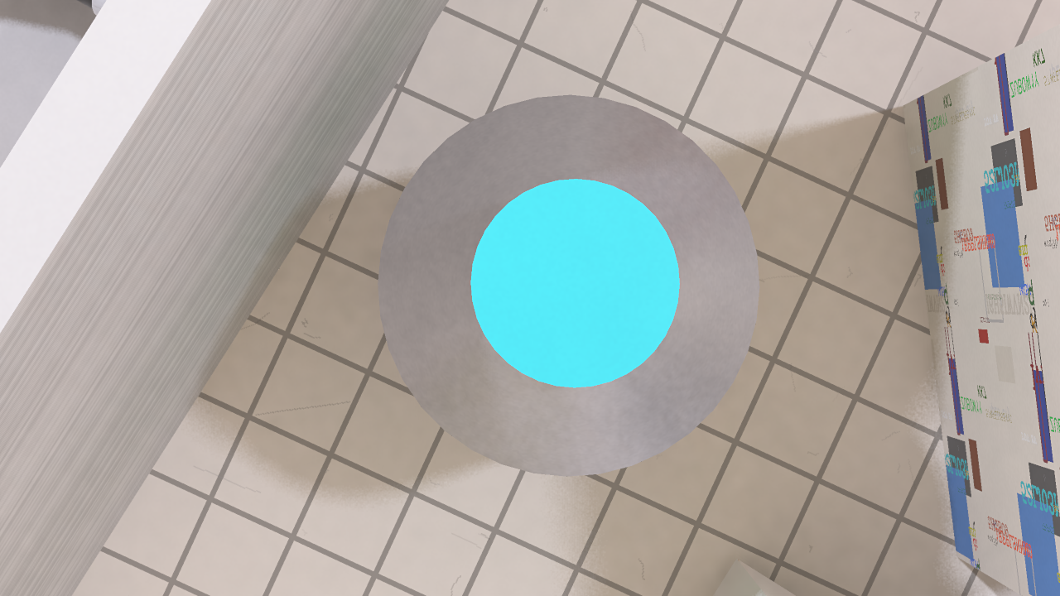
Input: If I drew a straight line from pixel (946, 229) to the bottle at (568, 285), how long would it be?
1: 67 mm
2: 133 mm
Output: 2
Input: Camera distance of the bottle at (568, 285)?
1: 508 mm
2: 159 mm
3: 345 mm
4: 234 mm
Output: 4
Input: what depth is pixel (686, 127) at
1: 363 mm
2: 1346 mm
3: 699 mm
4: 2590 mm
Output: 1
Input: Tell me the distance between pixel (517, 229) and pixel (661, 233).
1: 21 mm
2: 89 mm
3: 43 mm
4: 187 mm
Output: 1
Input: What is the distance between the camera and pixel (517, 229)?
1: 161 mm
2: 234 mm
3: 111 mm
Output: 2
Input: Camera-to-pixel (151, 417) range?
1: 323 mm
2: 159 mm
Output: 1
Input: Estimate the distance that separates pixel (686, 127) and pixel (151, 417).
1: 62 mm
2: 133 mm
3: 29 mm
Output: 2
